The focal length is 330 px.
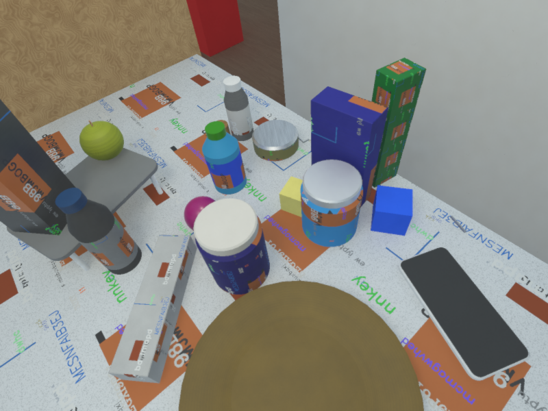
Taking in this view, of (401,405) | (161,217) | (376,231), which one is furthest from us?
(161,217)

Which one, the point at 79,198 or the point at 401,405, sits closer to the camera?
the point at 401,405

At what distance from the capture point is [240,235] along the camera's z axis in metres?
0.366

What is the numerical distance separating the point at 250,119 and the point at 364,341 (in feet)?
1.408

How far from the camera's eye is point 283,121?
0.616 meters

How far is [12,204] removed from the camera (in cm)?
41.2

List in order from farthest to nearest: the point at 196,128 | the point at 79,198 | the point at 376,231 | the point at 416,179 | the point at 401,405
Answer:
the point at 416,179
the point at 196,128
the point at 376,231
the point at 79,198
the point at 401,405

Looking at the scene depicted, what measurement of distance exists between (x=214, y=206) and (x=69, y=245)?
22.2cm

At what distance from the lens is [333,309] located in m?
0.410

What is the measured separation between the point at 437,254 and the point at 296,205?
0.206 meters

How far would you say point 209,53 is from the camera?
2.437 metres

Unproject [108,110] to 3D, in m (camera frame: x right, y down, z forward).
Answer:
(-0.383, -0.220, 0.759)

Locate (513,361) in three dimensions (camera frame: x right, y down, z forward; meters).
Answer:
(0.262, 0.171, 0.359)

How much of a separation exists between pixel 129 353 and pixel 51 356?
0.128m

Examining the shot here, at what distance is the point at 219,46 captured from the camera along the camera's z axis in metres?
2.461

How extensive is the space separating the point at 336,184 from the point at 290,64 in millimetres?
826

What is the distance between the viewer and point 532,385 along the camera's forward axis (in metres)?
0.351

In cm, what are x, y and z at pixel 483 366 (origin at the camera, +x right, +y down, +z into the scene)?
(23.0, 17.6, 35.9)

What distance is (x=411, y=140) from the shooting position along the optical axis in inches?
35.21

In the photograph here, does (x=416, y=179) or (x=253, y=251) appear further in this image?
(x=416, y=179)

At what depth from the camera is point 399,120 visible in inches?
17.61

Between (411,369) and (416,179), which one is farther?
(416,179)

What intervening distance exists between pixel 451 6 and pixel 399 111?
0.373 m
